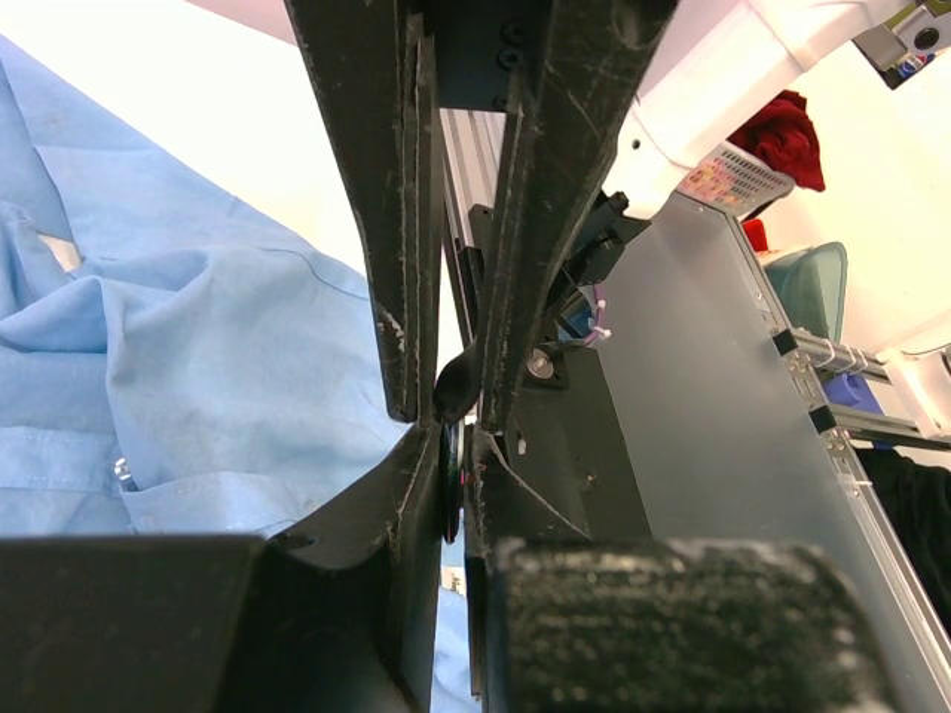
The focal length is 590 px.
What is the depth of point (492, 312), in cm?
10.6
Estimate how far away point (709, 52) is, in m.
0.366
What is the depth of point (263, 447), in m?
0.270
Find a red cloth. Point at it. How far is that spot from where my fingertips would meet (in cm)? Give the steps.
Where the fingertips would meet: at (452, 430), depth ~ 14.9 cm
Red cloth: at (780, 137), depth ~ 82.4 cm
Forward = object depth - fingertip depth = 82.4 - 14.9 = 67.5 cm
Right of the fingertips ~ 44.5 cm
Down from the fingertips ~ -33.9 cm
Distance = sqrt(forward**2 + right**2 + down**2) = sqrt(67.5**2 + 44.5**2 + (-33.9)**2) = 87.7 cm
